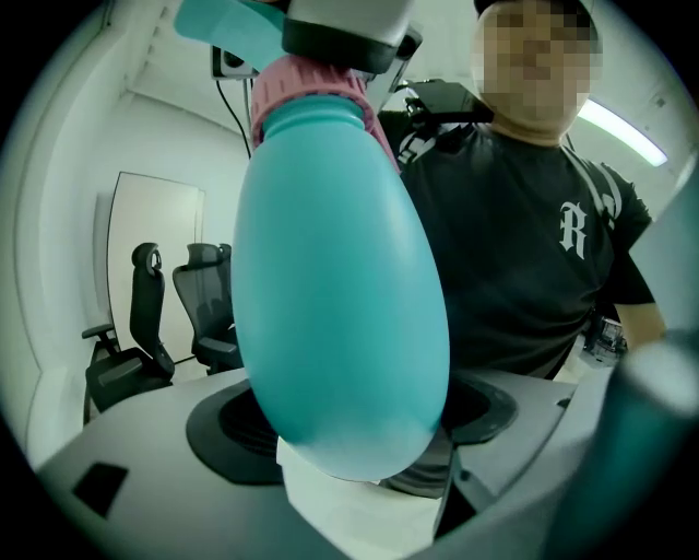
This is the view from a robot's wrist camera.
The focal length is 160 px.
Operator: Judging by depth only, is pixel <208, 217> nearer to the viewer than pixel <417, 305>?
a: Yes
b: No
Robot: b
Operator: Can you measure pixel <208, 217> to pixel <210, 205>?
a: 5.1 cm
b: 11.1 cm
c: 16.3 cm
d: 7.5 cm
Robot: c
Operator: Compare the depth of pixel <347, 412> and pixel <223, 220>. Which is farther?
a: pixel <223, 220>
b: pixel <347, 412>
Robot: a
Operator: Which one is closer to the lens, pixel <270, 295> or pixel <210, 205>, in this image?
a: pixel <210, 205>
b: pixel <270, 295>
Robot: b
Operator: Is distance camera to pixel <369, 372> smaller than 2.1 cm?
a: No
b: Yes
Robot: a
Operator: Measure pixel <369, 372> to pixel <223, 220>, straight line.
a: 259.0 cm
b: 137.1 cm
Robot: a
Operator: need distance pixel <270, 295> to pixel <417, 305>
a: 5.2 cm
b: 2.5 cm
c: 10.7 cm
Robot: a
